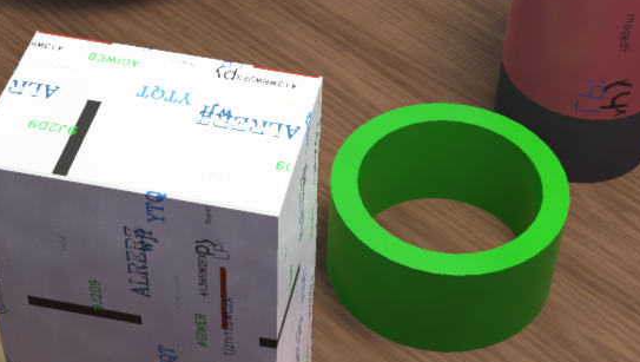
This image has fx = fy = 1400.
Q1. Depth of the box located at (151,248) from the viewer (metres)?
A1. Relative to the camera, the box located at (151,248) sits at a depth of 0.430 metres.

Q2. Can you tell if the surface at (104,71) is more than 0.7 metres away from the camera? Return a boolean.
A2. false

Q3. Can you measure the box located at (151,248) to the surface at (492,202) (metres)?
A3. The straight-line distance between the box located at (151,248) and the surface at (492,202) is 0.229 metres.

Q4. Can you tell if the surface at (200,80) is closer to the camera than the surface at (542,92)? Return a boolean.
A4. true

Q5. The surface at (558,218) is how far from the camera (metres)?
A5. The surface at (558,218) is at a depth of 0.558 metres.

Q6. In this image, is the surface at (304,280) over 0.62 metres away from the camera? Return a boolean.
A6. false

